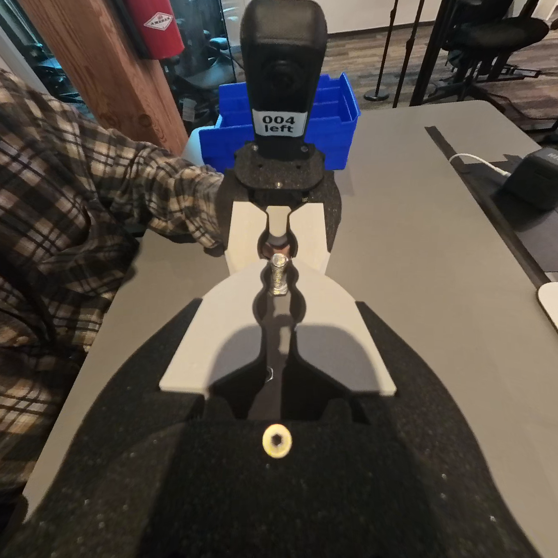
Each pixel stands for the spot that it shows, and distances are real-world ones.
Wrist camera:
Going straight from the point at (419, 111) to the point at (428, 10) covers 4842 millimetres.
The camera is separated from the point at (243, 310) by 89 millimetres.
The z-distance from the camera to the point at (261, 272) is 112 millimetres.
